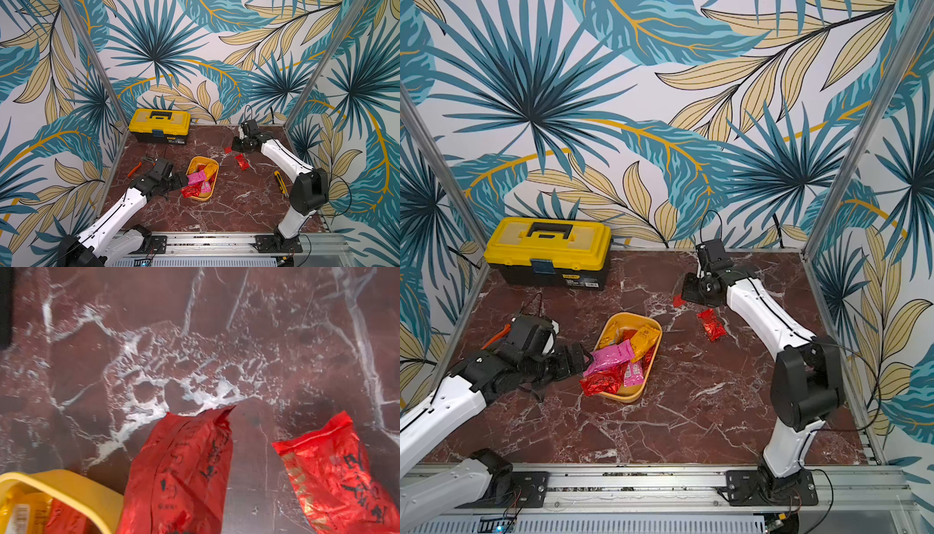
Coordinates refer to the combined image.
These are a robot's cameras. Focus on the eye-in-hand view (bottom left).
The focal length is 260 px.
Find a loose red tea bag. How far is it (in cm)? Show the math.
Location: (342, 486)
Edges: (306, 517), (374, 478)
Span in pixels = sqrt((374 - 306)**2 + (517 - 478)**2) = 78 px
True span ~ 4.9 cm
Depth = focal length * true span / span in pixels = 260 * 4.9 / 78 = 16.3 cm
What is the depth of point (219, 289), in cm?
23.7
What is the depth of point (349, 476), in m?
0.17
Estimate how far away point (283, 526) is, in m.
0.21
